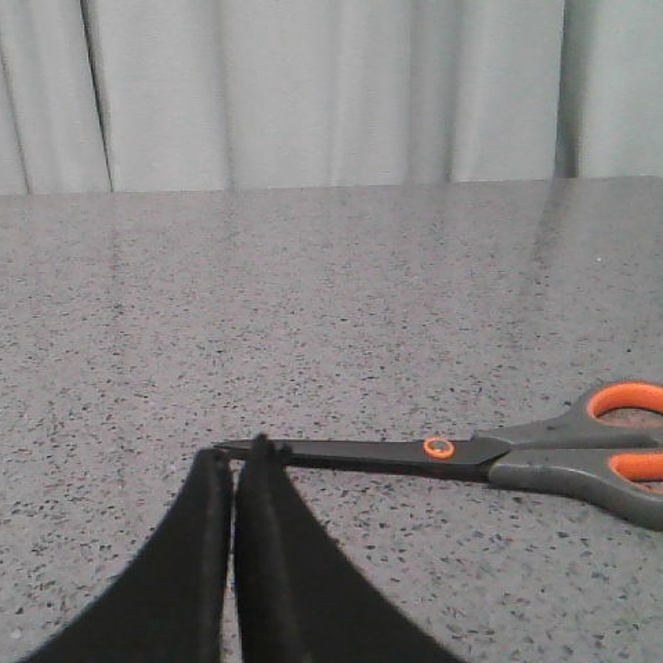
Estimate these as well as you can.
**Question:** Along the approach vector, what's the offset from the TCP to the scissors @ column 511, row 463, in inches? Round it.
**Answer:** About 4in along the axis.

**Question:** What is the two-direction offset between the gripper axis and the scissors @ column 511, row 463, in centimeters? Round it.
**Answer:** You'd move 10cm right and 6cm down.

